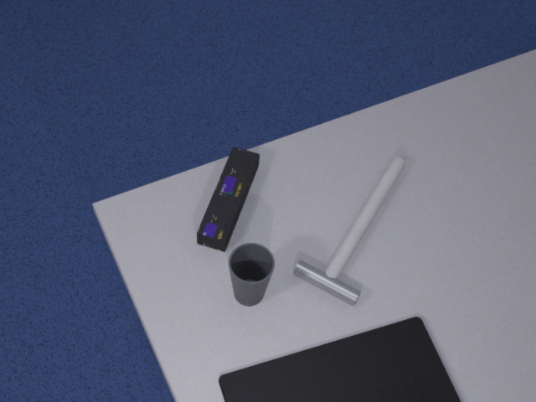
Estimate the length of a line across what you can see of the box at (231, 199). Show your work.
Actual size ~ 5.3 cm
Edge pixels: (214, 193), (242, 204)
Size in the image = sqrt((242 - 214)**2 + (204 - 193)**2) = 30 px
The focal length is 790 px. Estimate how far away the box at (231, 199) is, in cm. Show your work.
Depth = focal length * actual size / size in the image = 790 * 5.3 / 30 = 139.6 cm
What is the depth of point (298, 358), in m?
1.195
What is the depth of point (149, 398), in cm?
208.9
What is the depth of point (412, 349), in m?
1.214
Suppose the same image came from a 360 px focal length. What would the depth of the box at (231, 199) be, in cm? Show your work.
Depth = focal length * actual size / size in the image = 360 * 5.3 / 30 = 63.6 cm
